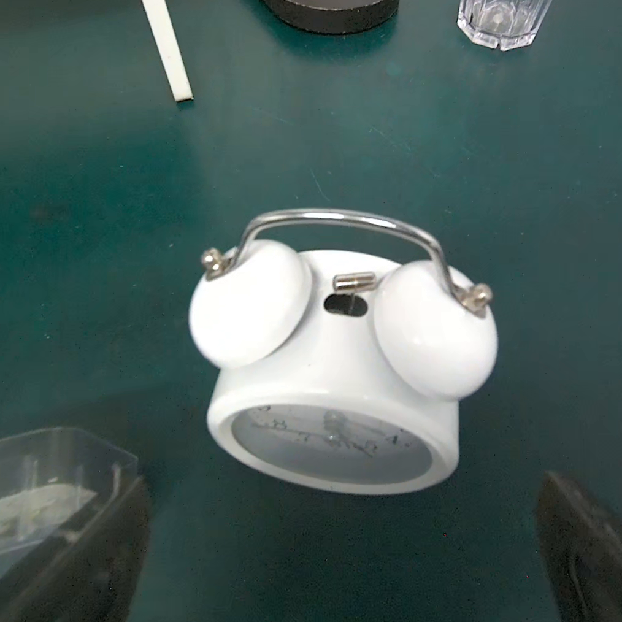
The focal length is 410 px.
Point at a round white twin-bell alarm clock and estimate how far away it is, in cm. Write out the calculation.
Location: (349, 342)
Opposite edges: (189, 313), (481, 385)
Size in the image = √((481 - 189)² + (385 - 313)²) = 301 px
Real size ≈ 7.5 cm
Distance = focal length · real size / size in the image = 410 · 7.5 / 301 = 10.2 cm
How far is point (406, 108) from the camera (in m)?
0.308
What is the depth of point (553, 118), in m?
0.308
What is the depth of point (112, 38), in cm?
34.0
